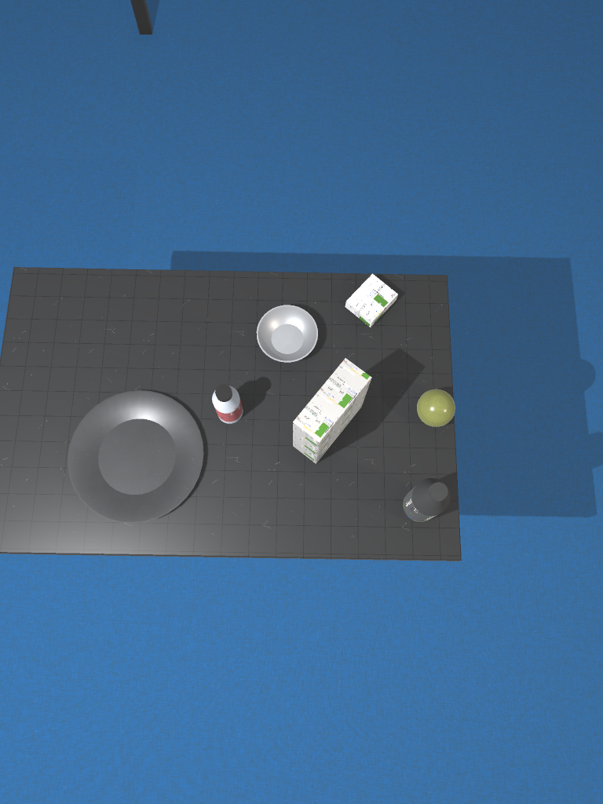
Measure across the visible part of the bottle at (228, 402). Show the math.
Real span ~ 4.8 cm
Edge pixels: (215, 407), (240, 399)
Span in pixels = sqrt((240 - 215)**2 + (407 - 399)**2) = 26 px
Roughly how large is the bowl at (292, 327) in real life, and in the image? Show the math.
Real span ~ 12.1 cm
Edge pixels: (266, 354), (308, 312)
Span in pixels = sqrt((308 - 266)**2 + (354 - 312)**2) = 59 px
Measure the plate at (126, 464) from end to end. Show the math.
Real span ~ 25.8 cm
Edge pixels: (86, 505), (184, 408)
Span in pixels = sqrt((184 - 86)**2 + (505 - 408)**2) = 138 px
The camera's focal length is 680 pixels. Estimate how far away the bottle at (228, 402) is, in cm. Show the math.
Distance = focal length * real span / span in pixels = 680 * 4.8 / 26 = 125.5 cm
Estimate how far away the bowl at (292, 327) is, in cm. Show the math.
Distance = focal length * real span / span in pixels = 680 * 12.1 / 59 = 139.5 cm
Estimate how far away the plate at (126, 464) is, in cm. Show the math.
Distance = focal length * real span / span in pixels = 680 * 25.8 / 138 = 127.1 cm
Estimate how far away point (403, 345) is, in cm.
139.0
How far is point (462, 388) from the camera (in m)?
2.350
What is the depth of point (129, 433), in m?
1.329
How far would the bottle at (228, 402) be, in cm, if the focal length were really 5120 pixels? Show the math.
Distance = focal length * real span / span in pixels = 5120 * 4.8 / 26 = 945.2 cm
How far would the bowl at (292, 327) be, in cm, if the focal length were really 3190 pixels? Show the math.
Distance = focal length * real span / span in pixels = 3190 * 12.1 / 59 = 654.2 cm
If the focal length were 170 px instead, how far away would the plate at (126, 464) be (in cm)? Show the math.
Distance = focal length * real span / span in pixels = 170 * 25.8 / 138 = 31.8 cm
